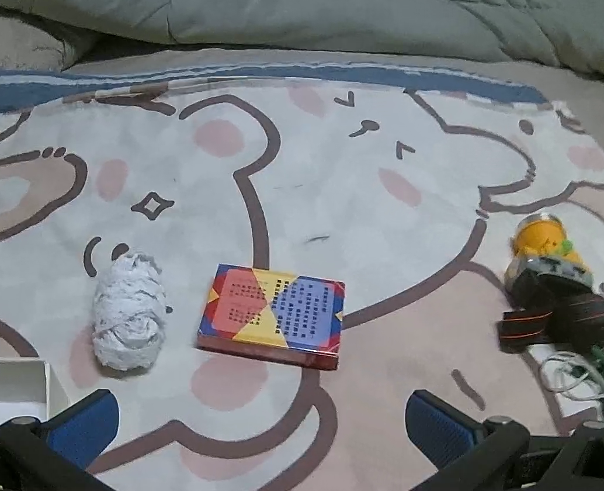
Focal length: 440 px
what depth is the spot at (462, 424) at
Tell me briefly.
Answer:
The depth is 10.2 centimeters.
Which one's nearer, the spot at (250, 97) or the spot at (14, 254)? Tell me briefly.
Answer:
The spot at (14, 254) is closer to the camera.
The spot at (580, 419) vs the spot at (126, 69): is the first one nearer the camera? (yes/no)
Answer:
Yes
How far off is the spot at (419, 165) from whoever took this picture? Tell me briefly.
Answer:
That's 41.6 centimeters.
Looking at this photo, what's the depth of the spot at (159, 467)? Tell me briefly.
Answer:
The depth is 21.3 centimeters.
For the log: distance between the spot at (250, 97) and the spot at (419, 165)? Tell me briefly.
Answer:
I'd say 17.9 centimeters.
